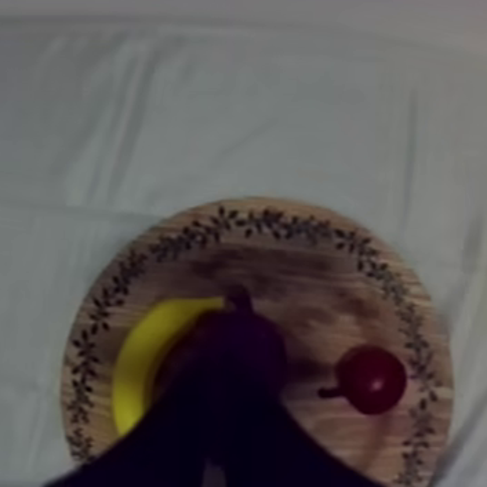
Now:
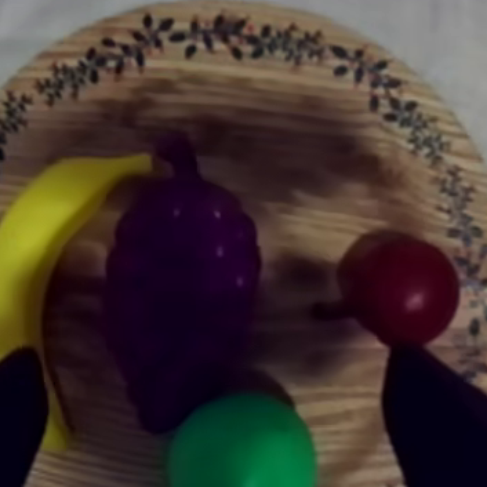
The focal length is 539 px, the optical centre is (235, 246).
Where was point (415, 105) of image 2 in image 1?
[386, 266]
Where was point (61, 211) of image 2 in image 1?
[167, 331]
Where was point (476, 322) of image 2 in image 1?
[424, 400]
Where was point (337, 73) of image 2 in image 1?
[338, 247]
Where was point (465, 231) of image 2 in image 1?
[417, 343]
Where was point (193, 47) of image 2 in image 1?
[250, 230]
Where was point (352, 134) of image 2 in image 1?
[346, 286]
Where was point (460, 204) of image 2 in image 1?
[414, 327]
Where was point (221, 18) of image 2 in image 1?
[267, 211]
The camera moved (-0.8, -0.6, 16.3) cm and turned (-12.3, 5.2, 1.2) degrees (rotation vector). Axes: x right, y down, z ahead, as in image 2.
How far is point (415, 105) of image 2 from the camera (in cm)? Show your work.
Match in image 1: (386, 266)
Lens distortion: too large to triangulate
Depth by eye: about 24.1 cm
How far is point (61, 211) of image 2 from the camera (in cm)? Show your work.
Match in image 1: (167, 331)
Lens distortion: too large to triangulate
Depth by eye: about 22.7 cm
